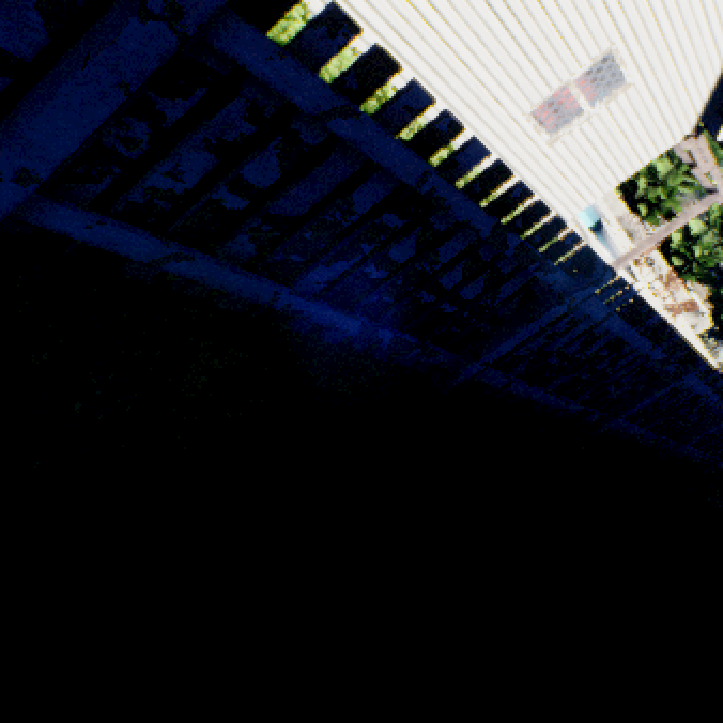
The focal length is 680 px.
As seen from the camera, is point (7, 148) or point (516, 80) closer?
point (7, 148)

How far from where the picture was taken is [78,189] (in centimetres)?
222

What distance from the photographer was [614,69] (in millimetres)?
9417

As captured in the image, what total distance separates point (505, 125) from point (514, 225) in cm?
692

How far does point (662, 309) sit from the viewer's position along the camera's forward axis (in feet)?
79.1

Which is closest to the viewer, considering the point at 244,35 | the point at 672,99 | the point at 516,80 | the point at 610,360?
the point at 244,35

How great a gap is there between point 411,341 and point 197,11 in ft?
7.08

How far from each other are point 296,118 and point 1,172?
32.4 inches

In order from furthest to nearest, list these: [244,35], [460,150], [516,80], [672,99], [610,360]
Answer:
[672,99], [516,80], [610,360], [460,150], [244,35]

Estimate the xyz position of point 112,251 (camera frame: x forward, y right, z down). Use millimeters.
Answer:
(2427, -803, -376)

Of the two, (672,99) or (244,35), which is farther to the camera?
(672,99)

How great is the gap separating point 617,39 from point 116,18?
28.2 ft

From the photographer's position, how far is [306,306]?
10.0 feet

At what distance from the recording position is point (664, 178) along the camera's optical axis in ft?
121

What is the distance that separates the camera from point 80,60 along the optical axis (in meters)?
1.81

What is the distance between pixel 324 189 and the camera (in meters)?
2.52

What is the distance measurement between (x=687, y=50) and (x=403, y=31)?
461cm

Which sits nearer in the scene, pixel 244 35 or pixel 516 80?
pixel 244 35

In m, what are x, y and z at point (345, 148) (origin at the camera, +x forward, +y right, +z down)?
(2.37, -0.05, -0.74)

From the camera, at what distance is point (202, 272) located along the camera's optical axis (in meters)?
2.65

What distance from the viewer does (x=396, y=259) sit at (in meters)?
3.03

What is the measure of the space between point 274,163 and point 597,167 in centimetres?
979

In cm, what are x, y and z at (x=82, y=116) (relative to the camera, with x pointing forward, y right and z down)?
(190, -72, -65)
